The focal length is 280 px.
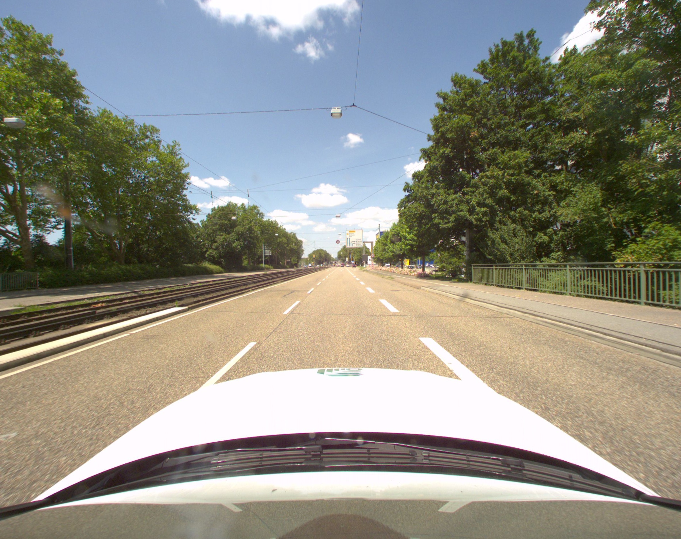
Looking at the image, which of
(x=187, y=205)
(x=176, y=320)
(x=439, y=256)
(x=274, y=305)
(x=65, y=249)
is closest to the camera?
(x=176, y=320)

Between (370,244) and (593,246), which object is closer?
(593,246)

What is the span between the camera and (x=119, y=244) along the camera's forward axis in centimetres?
3566

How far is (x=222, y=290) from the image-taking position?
17.4m

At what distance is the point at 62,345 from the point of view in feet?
16.2

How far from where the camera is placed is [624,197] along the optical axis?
12601mm

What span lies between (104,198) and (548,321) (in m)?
27.7

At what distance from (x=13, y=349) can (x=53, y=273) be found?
71.4ft

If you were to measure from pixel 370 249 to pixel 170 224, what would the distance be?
116 ft

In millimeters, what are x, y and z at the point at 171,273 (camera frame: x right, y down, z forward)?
(-21991, 481, 35901)

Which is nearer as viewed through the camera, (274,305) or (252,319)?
(252,319)

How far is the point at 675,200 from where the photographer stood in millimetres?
10046

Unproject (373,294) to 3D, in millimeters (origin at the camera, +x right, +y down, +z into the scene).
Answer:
(1469, 1122, 12553)

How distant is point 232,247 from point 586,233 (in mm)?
51389

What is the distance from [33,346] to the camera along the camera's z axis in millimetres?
4584

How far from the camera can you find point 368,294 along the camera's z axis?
13018mm

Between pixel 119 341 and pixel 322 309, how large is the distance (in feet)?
16.3

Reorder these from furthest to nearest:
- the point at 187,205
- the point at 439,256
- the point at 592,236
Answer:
the point at 439,256 > the point at 187,205 > the point at 592,236

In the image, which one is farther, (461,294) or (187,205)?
(187,205)

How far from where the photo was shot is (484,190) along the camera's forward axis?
15977mm

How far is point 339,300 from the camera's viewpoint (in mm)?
10695

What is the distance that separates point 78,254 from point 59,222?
4.33 metres

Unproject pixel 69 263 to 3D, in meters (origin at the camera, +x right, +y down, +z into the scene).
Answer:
(-22.59, -0.50, 22.80)
